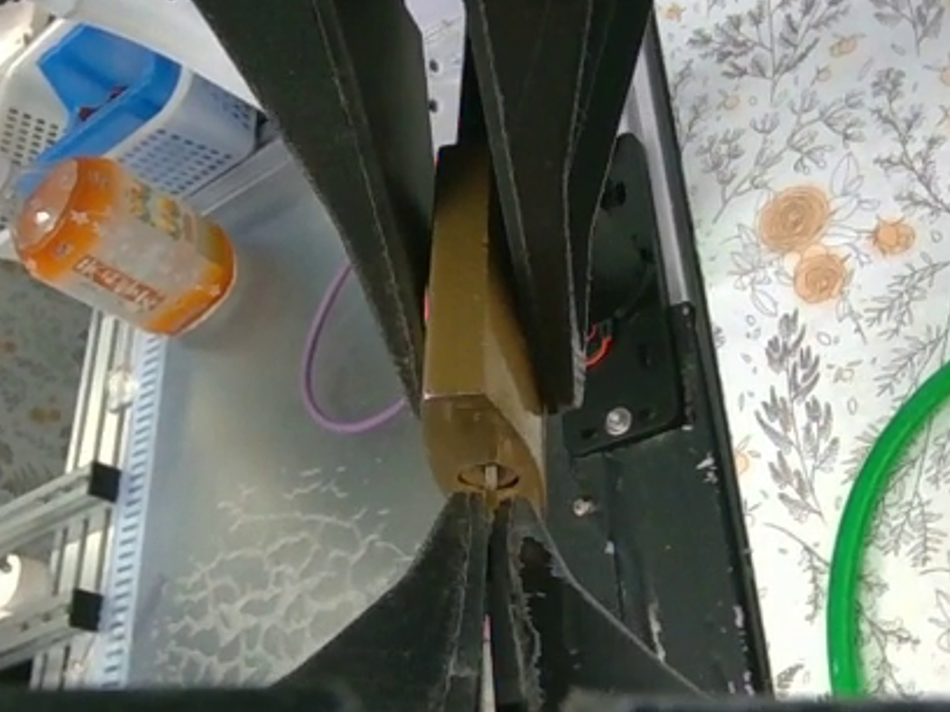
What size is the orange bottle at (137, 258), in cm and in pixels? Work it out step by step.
Actual size ≈ 15.6 cm
Edge pixels: (33, 193), (215, 307)
Apparent size = √((215 − 33)² + (307 − 193)²) = 215 px
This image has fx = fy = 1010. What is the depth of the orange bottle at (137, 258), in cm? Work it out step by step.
Depth = focal length × actual size / apparent size = 1010 × 15.6 / 215 = 73.3 cm
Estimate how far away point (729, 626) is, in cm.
46.8
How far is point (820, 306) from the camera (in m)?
0.502
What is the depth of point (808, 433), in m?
0.482
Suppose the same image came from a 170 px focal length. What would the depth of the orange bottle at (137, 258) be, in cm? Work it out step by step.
Depth = focal length × actual size / apparent size = 170 × 15.6 / 215 = 12.3 cm
